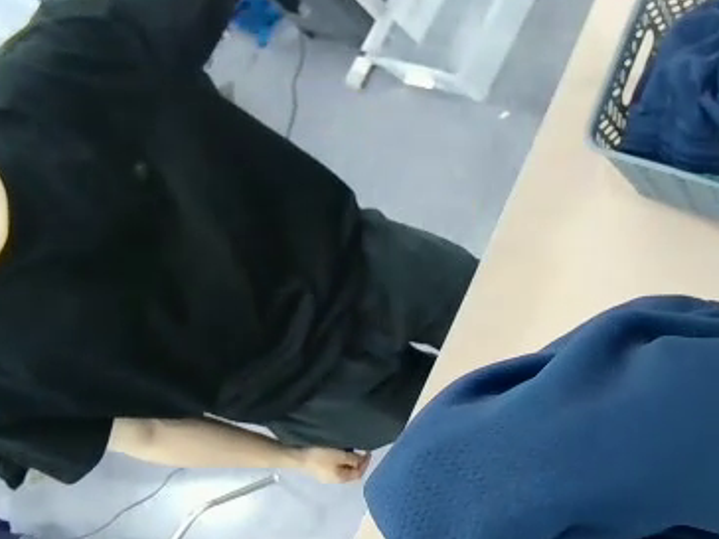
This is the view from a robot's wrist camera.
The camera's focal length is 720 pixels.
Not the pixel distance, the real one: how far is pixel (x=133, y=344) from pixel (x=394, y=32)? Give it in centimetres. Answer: Approximately 171.7 cm.
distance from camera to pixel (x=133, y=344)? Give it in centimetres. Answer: Its depth is about 63.6 cm.
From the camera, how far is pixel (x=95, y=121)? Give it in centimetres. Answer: Estimated at 60.4 cm.
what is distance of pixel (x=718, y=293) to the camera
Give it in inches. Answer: About 24.3 in.
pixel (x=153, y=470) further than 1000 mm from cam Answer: Yes
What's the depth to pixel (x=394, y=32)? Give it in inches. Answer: Roughly 83.7 in from the viewpoint.
